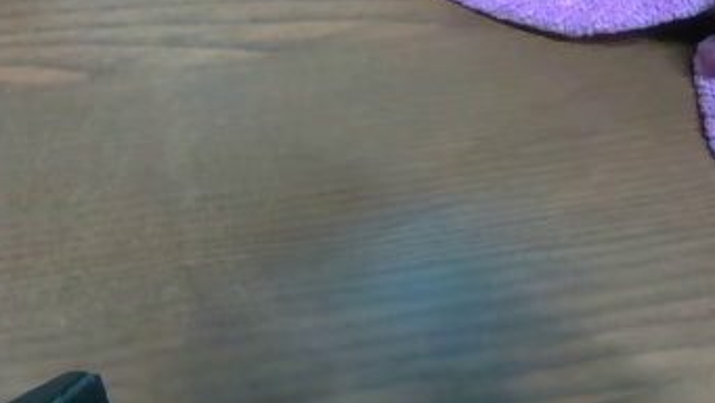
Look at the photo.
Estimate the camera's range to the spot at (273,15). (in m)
roughly 0.32 m

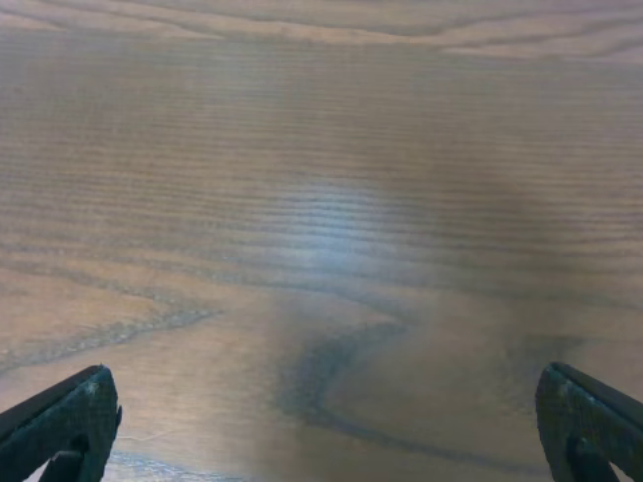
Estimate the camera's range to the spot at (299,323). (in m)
roughly 0.19 m

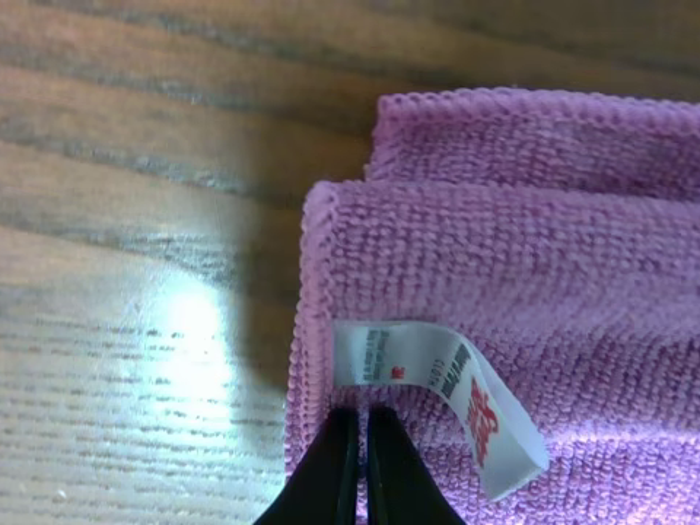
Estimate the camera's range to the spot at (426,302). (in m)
roughly 0.07 m

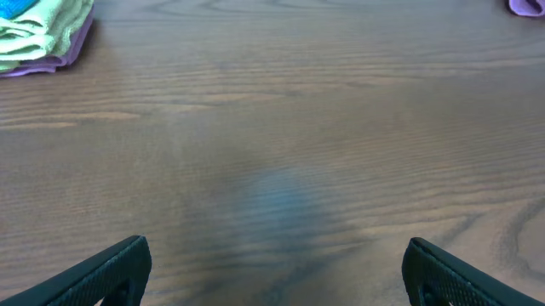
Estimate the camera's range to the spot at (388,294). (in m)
roughly 0.20 m

